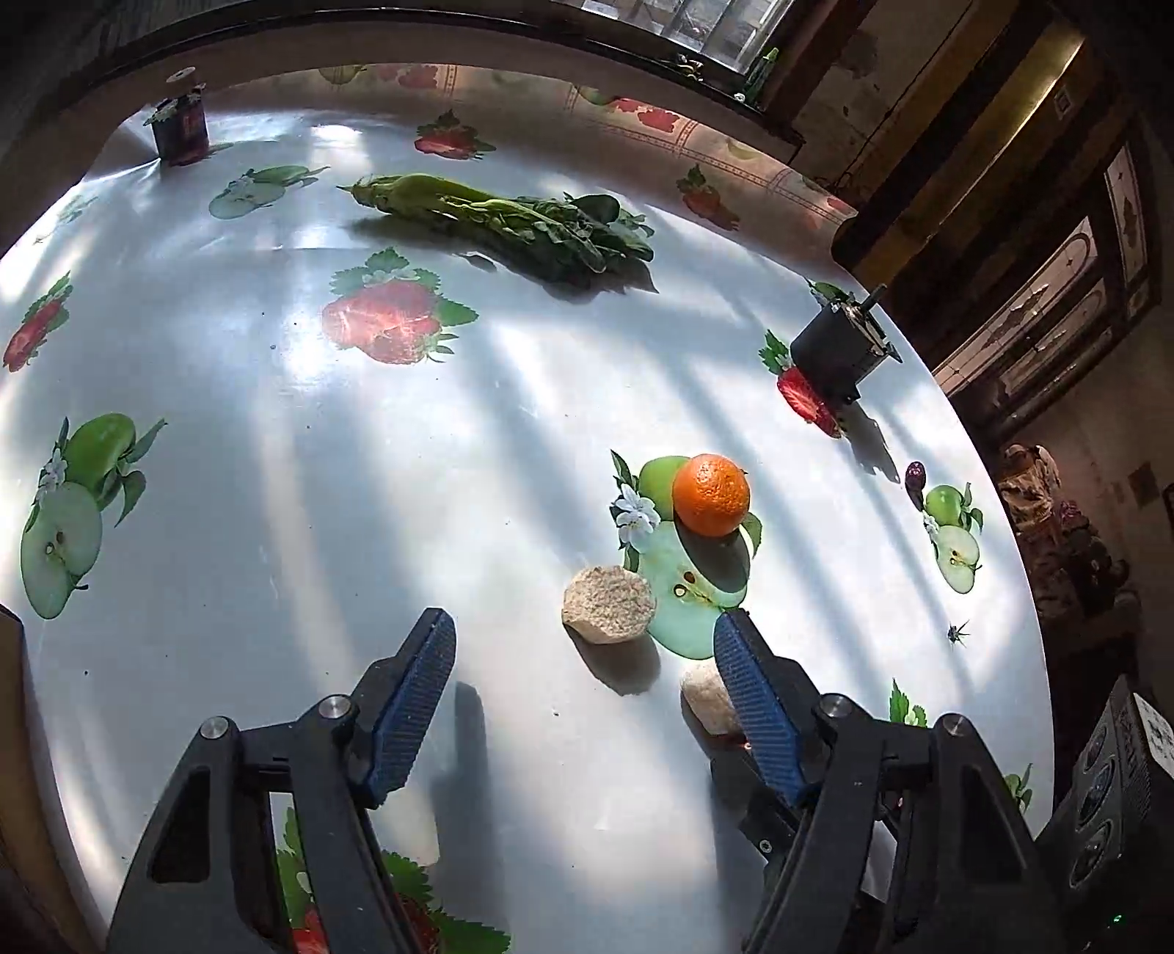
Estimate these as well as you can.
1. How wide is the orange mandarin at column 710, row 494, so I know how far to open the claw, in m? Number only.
0.033
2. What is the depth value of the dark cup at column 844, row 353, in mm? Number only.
261
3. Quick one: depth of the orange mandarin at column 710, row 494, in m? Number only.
0.169
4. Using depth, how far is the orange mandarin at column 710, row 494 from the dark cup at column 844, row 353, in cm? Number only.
18.5
